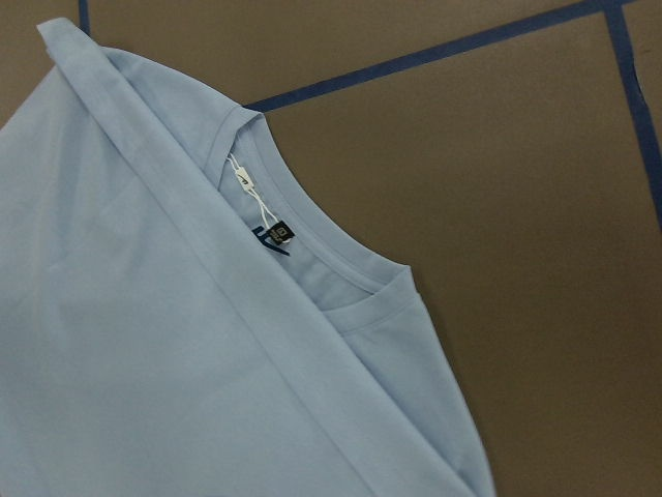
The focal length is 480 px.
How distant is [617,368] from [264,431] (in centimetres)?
22.1

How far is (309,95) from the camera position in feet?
1.13

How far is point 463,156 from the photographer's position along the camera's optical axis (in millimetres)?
307

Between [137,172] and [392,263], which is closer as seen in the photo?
[392,263]

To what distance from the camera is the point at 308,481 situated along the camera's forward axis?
0.31 metres

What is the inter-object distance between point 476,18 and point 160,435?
0.36m

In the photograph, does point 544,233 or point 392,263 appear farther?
point 392,263

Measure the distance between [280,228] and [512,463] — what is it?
20.7 cm

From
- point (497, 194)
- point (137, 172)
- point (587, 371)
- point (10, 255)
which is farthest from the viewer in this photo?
point (10, 255)

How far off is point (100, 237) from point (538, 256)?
0.33m

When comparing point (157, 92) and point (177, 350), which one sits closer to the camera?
point (177, 350)

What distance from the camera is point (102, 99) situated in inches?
15.71

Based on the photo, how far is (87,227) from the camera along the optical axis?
391mm

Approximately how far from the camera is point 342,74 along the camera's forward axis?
33.8cm

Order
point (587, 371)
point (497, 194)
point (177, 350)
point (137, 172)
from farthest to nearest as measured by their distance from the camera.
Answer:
point (137, 172) → point (177, 350) → point (497, 194) → point (587, 371)

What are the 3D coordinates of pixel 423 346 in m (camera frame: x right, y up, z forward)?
(0.057, -0.062, 0.299)

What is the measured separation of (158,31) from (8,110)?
16.7 cm

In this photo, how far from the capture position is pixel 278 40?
356mm

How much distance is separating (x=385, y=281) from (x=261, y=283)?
0.289ft

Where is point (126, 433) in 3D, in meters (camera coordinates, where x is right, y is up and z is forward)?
(-0.154, -0.139, 0.357)

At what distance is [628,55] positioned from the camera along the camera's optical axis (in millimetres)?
283

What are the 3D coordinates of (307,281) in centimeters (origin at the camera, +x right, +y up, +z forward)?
(-1.7, -2.3, 32.7)

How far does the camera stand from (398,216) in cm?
31.5
